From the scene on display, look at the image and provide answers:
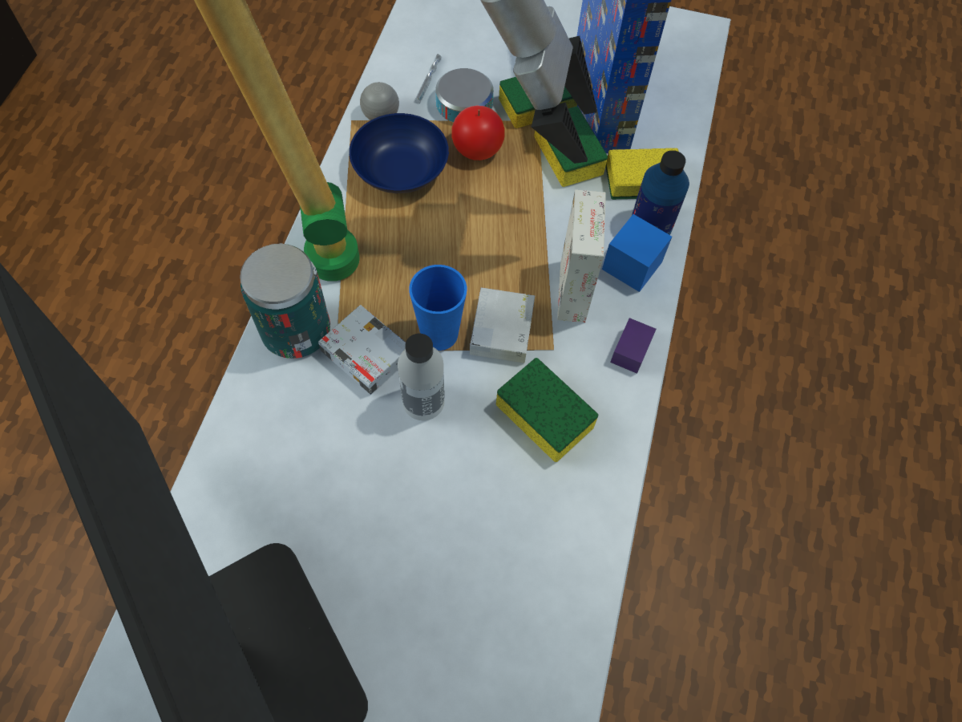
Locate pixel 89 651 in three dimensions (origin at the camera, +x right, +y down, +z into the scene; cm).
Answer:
(-70.3, 52.2, 150.0)

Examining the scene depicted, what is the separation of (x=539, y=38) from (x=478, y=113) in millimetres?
309

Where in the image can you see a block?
[632, 345]

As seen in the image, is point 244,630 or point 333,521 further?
point 333,521

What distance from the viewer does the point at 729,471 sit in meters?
1.691

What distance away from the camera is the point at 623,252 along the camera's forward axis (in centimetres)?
106.7

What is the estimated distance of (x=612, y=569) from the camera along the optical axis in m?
0.942

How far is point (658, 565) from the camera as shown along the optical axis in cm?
160.0

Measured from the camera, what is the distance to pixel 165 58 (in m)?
2.165

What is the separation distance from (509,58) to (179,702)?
107.2 centimetres

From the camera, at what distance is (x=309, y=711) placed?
856 mm

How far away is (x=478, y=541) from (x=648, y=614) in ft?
2.402

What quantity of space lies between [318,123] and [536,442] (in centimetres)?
136.4

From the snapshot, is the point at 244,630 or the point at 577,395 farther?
the point at 577,395

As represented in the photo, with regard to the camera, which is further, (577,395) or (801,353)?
(801,353)

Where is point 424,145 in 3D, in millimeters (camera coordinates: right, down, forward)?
(-81, -309, 1198)

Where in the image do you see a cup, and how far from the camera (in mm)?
(438, 297), 1038 mm

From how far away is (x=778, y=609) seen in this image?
1568 mm

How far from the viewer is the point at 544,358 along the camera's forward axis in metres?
1.061
